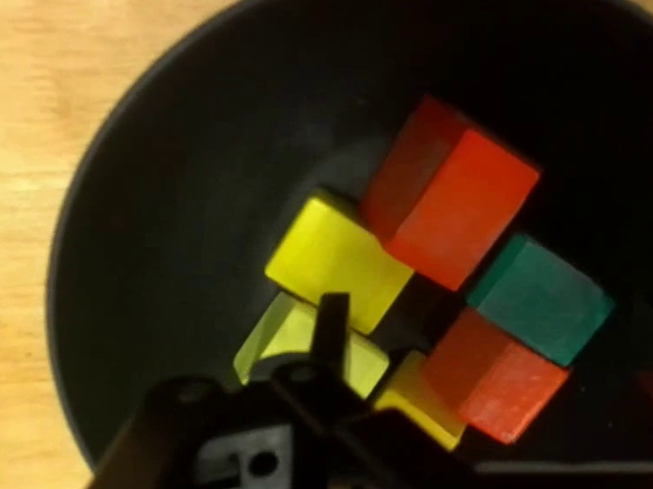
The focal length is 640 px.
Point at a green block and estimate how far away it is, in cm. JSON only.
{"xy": [535, 295], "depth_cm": 18.0}
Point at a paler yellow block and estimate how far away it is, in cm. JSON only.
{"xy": [330, 257], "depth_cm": 18.3}
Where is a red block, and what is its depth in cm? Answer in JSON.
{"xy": [449, 186], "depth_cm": 16.5}
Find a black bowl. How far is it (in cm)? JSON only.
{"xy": [260, 117], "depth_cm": 17.0}
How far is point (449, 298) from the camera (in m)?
0.210
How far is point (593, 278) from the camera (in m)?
0.185
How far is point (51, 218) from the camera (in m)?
0.203
